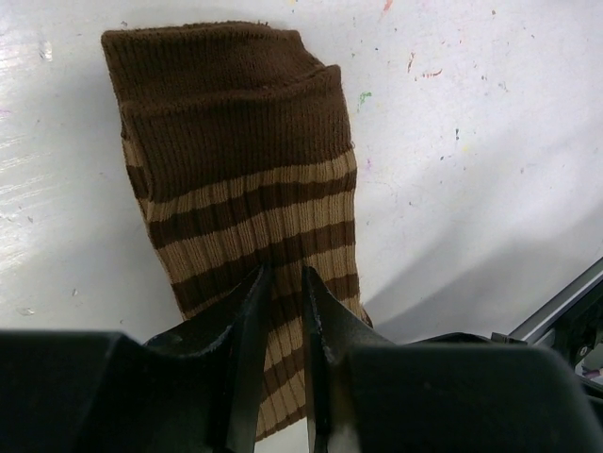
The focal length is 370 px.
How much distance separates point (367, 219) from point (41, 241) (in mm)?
135

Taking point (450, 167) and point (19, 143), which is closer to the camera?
point (19, 143)

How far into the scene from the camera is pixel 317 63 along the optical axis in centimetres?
12.9

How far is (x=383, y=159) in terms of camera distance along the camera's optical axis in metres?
0.179

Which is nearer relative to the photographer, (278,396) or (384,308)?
(278,396)

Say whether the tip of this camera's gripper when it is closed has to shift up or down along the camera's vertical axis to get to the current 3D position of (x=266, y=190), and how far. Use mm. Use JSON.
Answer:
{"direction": "up", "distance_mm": 32}

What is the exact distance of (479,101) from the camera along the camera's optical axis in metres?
0.203

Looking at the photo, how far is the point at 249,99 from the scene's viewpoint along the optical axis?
0.378ft

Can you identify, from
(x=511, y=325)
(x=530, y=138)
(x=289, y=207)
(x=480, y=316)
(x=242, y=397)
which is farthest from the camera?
(x=511, y=325)

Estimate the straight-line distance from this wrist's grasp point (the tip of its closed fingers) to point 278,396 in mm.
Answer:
55

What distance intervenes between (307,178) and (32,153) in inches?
3.44

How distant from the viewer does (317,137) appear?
13.1cm

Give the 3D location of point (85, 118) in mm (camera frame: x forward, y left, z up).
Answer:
(113, 67, 34)

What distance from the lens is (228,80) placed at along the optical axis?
0.377 feet

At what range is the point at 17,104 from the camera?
104 mm

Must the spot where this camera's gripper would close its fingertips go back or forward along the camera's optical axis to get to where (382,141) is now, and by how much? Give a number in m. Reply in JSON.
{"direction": "forward", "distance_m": 0.026}

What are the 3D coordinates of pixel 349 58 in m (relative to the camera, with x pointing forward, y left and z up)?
(0.154, -0.021, 0.071)

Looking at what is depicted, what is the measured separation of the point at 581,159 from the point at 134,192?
0.315 meters

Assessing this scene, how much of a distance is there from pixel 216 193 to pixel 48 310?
0.224ft

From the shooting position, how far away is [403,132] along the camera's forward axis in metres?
0.181

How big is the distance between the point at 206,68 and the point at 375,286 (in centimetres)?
13.8

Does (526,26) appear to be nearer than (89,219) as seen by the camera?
No

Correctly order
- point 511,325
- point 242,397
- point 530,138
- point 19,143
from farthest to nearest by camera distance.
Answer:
point 511,325
point 530,138
point 19,143
point 242,397

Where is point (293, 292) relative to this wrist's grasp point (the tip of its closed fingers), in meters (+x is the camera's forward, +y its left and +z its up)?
(0.003, -0.003, -0.008)

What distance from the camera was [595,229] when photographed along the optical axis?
327 mm

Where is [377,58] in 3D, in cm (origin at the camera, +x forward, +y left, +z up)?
(16.1, -3.4, 7.5)
